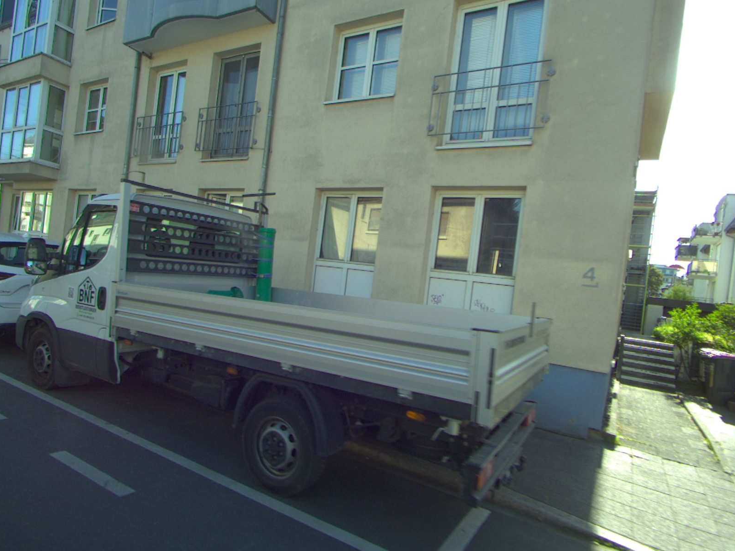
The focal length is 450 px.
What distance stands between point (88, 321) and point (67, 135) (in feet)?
32.9

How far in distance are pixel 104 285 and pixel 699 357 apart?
42.0ft

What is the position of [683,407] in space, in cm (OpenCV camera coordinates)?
(556, 227, 827)

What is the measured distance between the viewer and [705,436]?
6362 millimetres

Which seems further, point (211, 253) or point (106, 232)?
point (211, 253)

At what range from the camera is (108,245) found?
4334mm

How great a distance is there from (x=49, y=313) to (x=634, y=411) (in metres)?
8.37

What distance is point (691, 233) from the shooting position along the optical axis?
38310mm

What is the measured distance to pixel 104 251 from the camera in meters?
4.52

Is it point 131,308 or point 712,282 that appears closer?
point 131,308

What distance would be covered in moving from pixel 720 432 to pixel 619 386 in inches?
114

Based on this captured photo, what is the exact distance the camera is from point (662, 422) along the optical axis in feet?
22.6

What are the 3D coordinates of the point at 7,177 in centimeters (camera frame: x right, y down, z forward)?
(-1023, -268, 1241)

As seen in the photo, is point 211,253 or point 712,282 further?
point 712,282

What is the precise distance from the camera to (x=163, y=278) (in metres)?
4.72

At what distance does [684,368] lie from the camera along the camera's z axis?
37.8 feet

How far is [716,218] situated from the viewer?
1494 inches

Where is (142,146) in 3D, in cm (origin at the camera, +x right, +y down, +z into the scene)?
(-524, -289, 1034)

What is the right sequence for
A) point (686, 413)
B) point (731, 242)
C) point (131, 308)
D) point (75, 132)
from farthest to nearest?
point (731, 242) → point (75, 132) → point (686, 413) → point (131, 308)

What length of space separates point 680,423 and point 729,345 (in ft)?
17.1

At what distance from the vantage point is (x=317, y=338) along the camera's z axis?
298 cm

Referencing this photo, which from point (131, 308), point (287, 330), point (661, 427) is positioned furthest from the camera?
point (661, 427)

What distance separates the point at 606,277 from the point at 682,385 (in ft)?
23.4
